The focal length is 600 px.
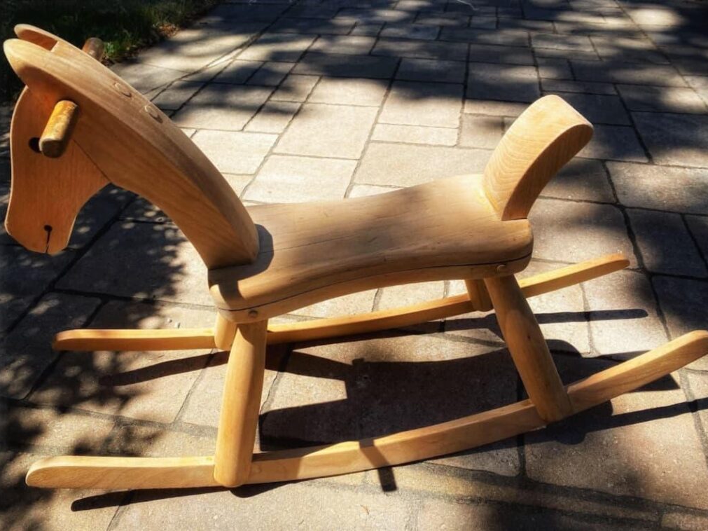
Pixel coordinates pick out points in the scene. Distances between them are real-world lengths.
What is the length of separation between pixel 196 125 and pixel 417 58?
4.79ft

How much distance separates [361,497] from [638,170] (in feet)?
6.31

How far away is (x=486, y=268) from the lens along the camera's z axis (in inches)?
50.9

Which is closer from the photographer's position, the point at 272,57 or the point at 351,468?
the point at 351,468

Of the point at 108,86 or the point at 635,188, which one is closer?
the point at 108,86

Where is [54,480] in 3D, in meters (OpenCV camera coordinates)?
(-0.66, 0.47, 1.31)

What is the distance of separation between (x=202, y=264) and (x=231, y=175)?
2.03 ft

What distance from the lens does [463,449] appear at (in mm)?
1437

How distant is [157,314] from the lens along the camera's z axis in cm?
187

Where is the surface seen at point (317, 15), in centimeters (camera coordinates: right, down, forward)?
(-27, -183, 437)

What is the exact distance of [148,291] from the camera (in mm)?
1962

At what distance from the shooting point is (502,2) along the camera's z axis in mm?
4675

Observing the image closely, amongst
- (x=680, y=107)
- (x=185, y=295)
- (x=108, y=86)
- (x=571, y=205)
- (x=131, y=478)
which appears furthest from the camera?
(x=680, y=107)

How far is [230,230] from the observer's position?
1.15 meters

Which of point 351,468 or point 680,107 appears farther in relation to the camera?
point 680,107

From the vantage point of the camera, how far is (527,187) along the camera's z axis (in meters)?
1.27

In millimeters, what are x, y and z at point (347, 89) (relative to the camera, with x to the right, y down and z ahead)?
(-35, -963, 3272)

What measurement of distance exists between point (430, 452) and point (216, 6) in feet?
13.6

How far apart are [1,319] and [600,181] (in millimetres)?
2268

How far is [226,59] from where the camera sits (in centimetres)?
366

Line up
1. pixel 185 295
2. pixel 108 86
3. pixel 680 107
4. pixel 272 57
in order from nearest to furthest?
pixel 108 86
pixel 185 295
pixel 680 107
pixel 272 57

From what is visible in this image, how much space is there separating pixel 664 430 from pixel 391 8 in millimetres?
3869

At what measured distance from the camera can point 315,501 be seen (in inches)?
53.5
